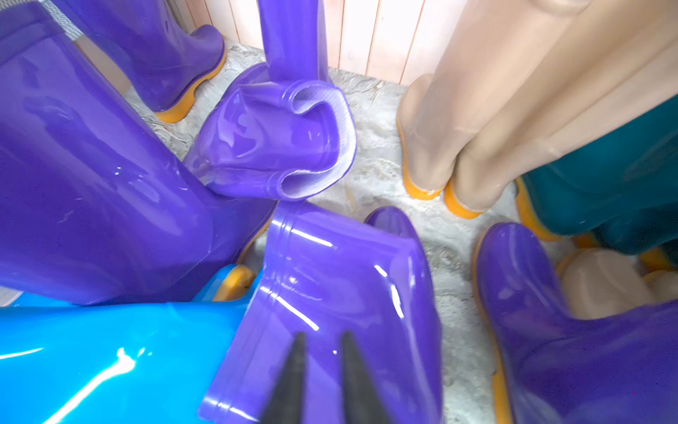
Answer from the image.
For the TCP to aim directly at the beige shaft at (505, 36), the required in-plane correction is thirteen centimetres to the right and twelve centimetres up.
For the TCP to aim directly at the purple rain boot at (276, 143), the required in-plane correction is five centimetres to the left and three centimetres up.
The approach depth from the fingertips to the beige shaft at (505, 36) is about fifteen centimetres.
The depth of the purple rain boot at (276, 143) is twenty-five centimetres.
